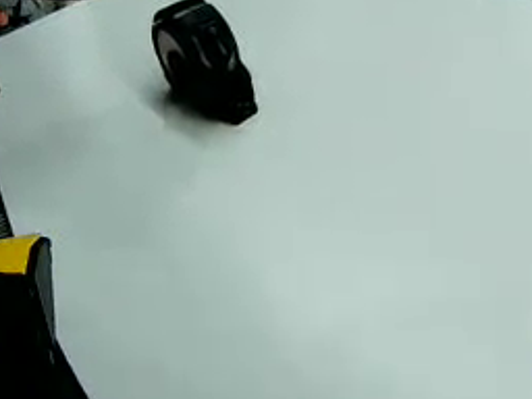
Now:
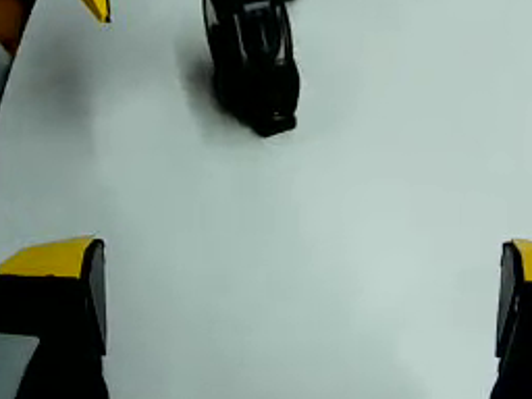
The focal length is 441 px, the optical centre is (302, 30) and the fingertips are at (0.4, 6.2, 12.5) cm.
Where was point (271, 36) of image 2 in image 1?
[225, 46]
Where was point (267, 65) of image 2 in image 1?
[224, 70]
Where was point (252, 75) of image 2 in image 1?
[218, 79]
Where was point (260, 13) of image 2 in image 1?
[214, 30]
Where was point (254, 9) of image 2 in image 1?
[208, 27]
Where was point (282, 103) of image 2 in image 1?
[242, 96]
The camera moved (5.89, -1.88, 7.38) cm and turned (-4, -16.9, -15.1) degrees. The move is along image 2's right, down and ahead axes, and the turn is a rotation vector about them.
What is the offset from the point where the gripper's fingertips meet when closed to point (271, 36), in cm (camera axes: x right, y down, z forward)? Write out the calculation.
In image 1: (225, 46)
Lens distortion: small
With the camera's turn undone = (225, 46) rotated by (4, 16.9, 15.1) degrees = (357, 12)
Disparity in x = 357 - 271 = 86 px
Pixels from centre = 357 - 302 = 55 px
Depth = (focal length × move right - pixels from centre × move ahead) / disparity = (441 × 5.89 - 55 × 7.38) / 86 = (2597.49 - 405.9) / 86 = 2191.59 / 86 = 25.5 cm
Right of the camera = (x - centre x) × depth / focal length = (271 - 302) × 25.5 / 441 = -1.8 cm
Down from the camera = (y - centre y) × depth / focal length = (36 - 30) × 25.5 / 441 = 0.3 cm
From the fingertips = (right, down, depth) - fingertips = (-1.8, 0.3, 25.5) - (0.4, 6.2, 12.5) = (-2.2, -5.9, 13.0) cm
Between the fingers? no
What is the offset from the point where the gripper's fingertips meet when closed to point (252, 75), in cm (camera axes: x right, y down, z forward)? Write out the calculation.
In image 1: (218, 79)
Lens distortion: small
With the camera's turn undone = (218, 79) rotated by (4, 16.9, 15.1) degrees = (342, 42)
Disparity in x = 342 - 252 = 90 px
Pixels from centre = 342 - 302 = 40 px
Depth = (focal length × move right - pixels from centre × move ahead) / disparity = (441 × 5.89 - 40 × 7.38) / 90 = (2597.49 - 295.2) / 90 = 2302.29 / 90 = 25.6 cm
Right of the camera = (x - centre x) × depth / focal length = (252 - 302) × 25.6 / 441 = -2.9 cm
Down from the camera = (y - centre y) × depth / focal length = (75 - 30) × 25.6 / 441 = 2.6 cm
From the fingertips = (right, down, depth) - fingertips = (-2.9, 2.6, 25.6) - (0.4, 6.2, 12.5) = (-3.3, -3.6, 13.1) cm
Between the fingers? no
